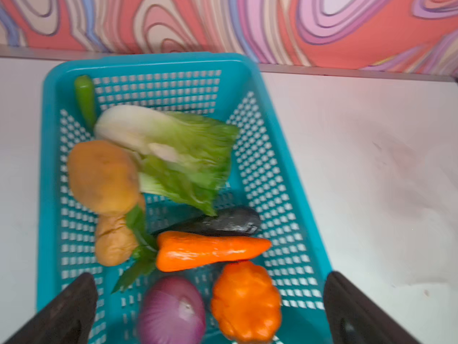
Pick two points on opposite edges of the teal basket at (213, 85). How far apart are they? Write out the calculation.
True size ≈ 26.6 cm
Edges: (40, 211), (310, 211)
Size in the image = 310 − 40 = 270 px
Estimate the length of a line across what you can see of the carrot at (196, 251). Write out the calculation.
True size ≈ 12.7 cm
Edges: (158, 251), (264, 251)
Size in the image = 264 − 158 = 106 px
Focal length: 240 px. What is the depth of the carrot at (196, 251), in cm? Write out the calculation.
Depth = focal length × true size / size in the image = 240 × 12.7 / 106 = 28.8 cm
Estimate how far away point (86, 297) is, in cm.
8.7
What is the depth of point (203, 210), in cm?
27.7
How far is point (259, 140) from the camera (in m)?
0.33
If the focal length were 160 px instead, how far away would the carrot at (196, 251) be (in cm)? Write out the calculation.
Depth = focal length × true size / size in the image = 160 × 12.7 / 106 = 19.2 cm
